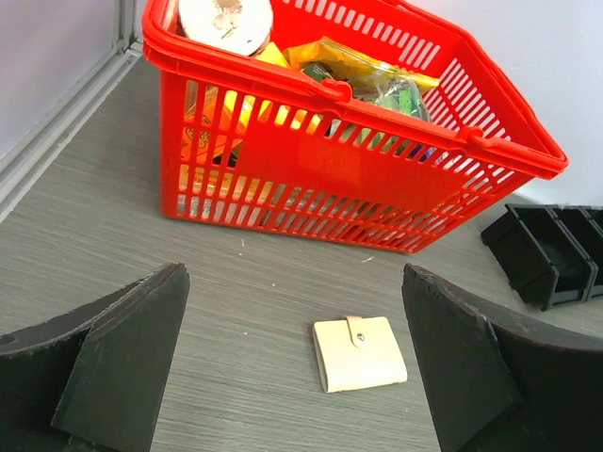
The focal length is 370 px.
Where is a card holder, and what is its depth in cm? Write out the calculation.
Location: (358, 353)
Edges: (354, 316), (365, 388)
Span in pixels = √((365 - 354)² + (388 - 316)²) = 73 px
True span ≈ 7.9 cm
Depth = focal length · true span / span in pixels = 370 · 7.9 / 73 = 40.0 cm
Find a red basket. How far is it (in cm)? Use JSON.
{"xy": [330, 89], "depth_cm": 28.2}
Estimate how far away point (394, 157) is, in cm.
36.9
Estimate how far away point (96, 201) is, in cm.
42.1
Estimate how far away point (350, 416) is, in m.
0.386
